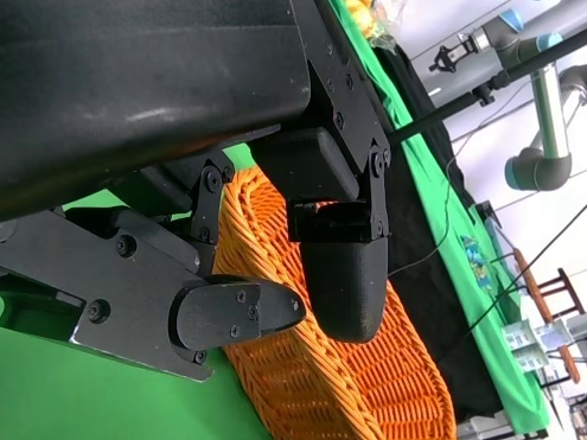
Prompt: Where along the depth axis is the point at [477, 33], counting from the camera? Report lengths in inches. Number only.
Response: 52.6

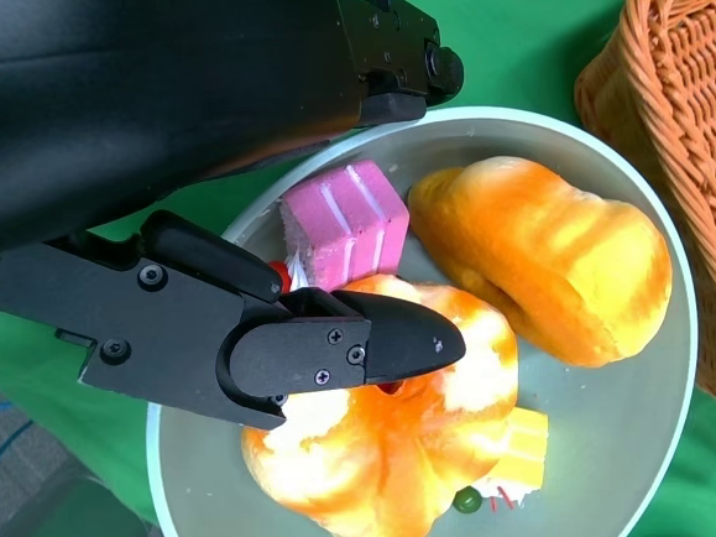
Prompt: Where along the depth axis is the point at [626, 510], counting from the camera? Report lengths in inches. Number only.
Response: 8.3

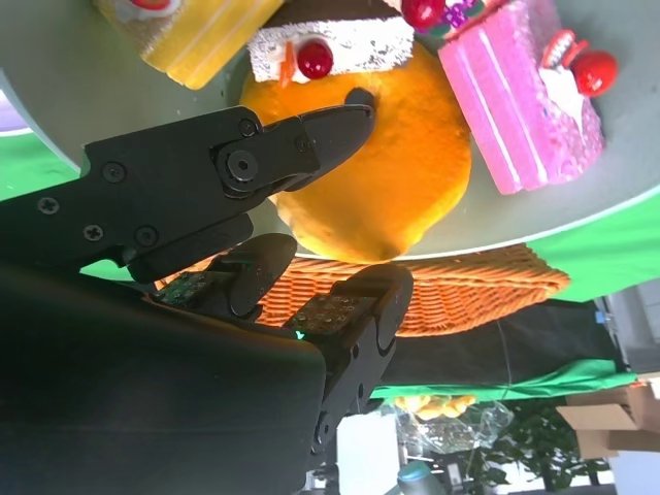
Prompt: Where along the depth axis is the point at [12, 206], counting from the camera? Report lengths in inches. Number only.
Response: 2.4

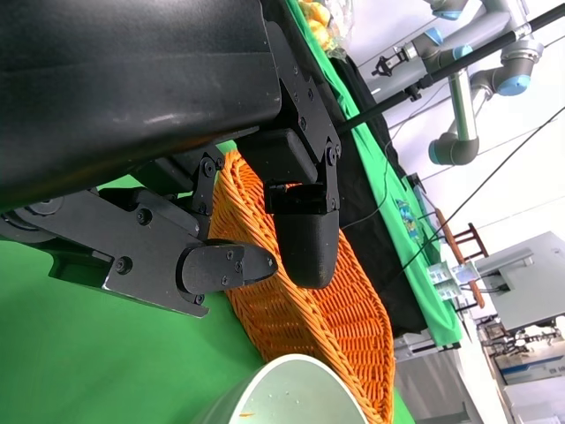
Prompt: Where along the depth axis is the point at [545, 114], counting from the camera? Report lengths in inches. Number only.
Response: 67.6

